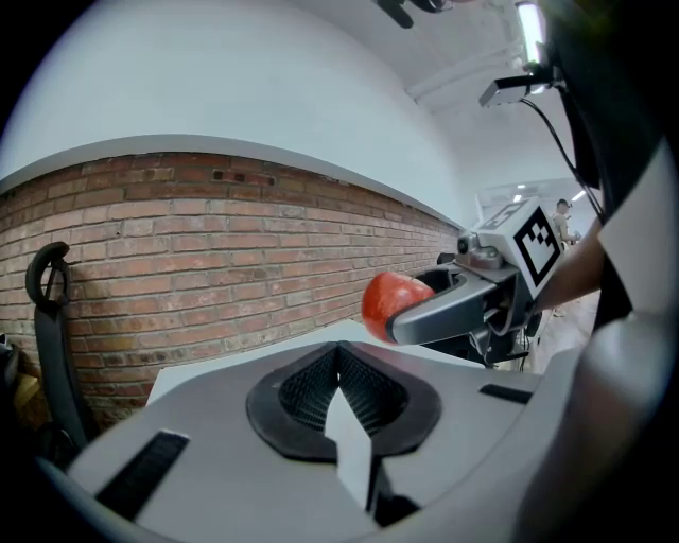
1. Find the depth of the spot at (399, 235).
approx. 42.4 inches
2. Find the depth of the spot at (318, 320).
approx. 26.8 inches
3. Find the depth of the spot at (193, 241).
approx. 15.2 inches
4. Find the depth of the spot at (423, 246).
approx. 53.5 inches
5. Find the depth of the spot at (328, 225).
approx. 27.5 inches
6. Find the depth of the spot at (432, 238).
approx. 59.1 inches
